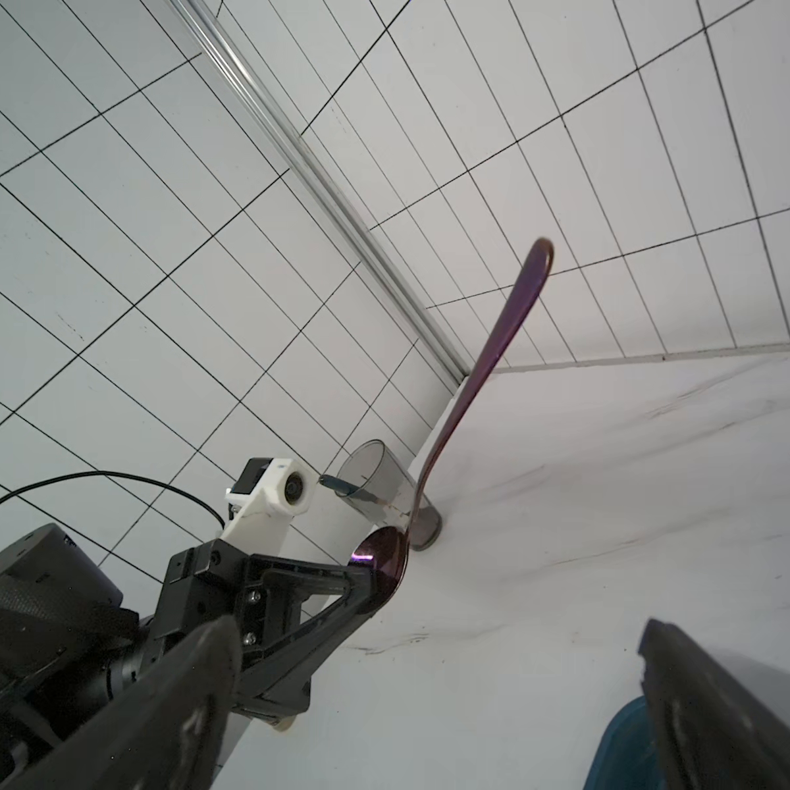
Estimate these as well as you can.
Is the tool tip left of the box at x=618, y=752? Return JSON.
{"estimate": true}
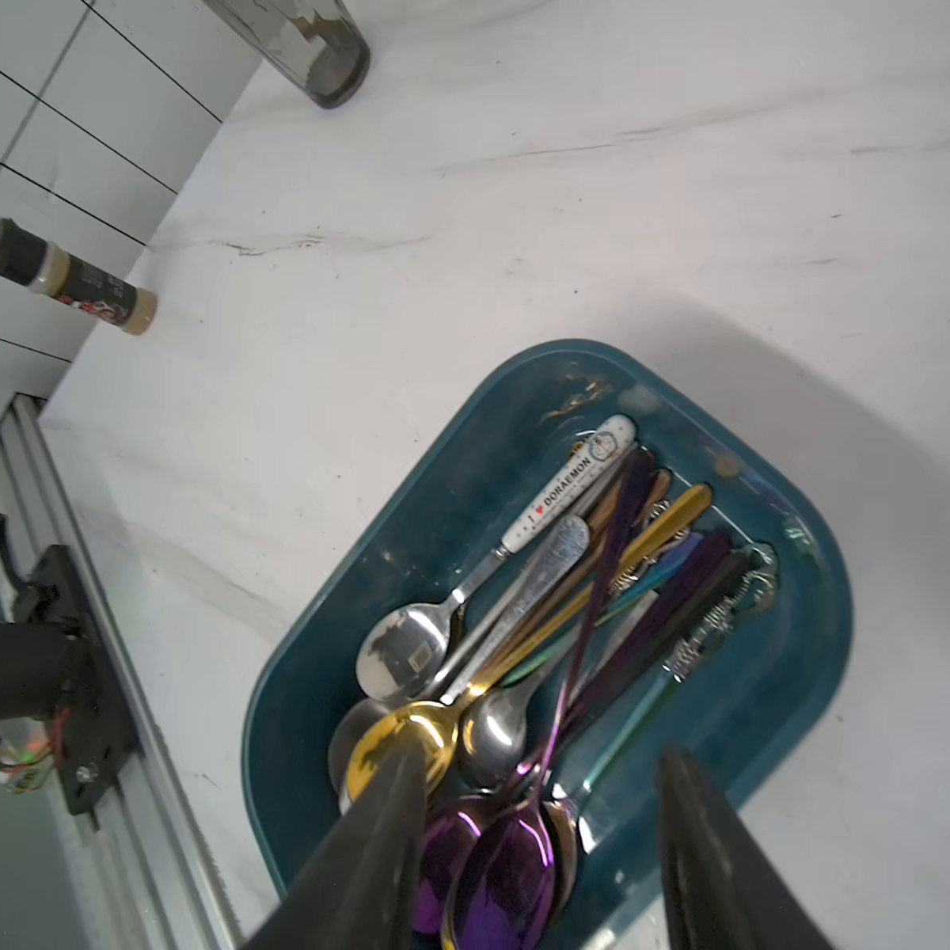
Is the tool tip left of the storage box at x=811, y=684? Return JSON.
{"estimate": true}
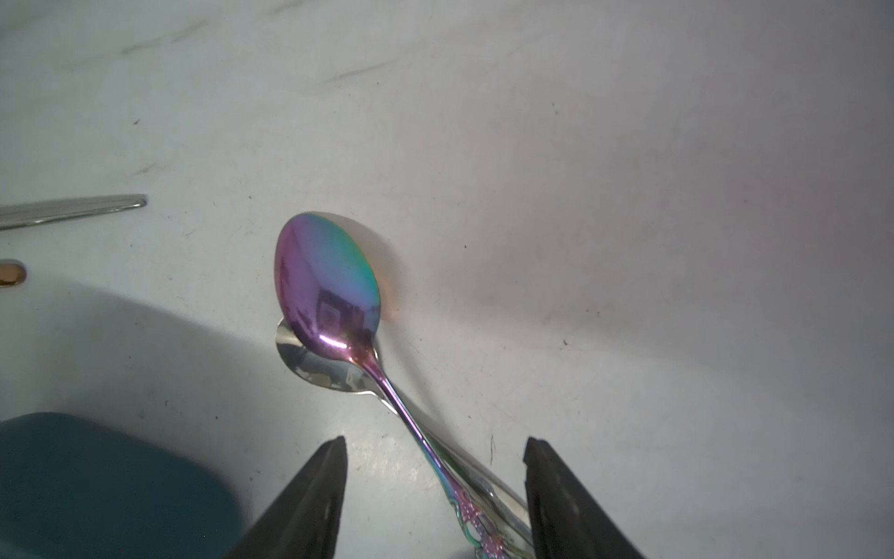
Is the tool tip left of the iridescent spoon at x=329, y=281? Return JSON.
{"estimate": false}
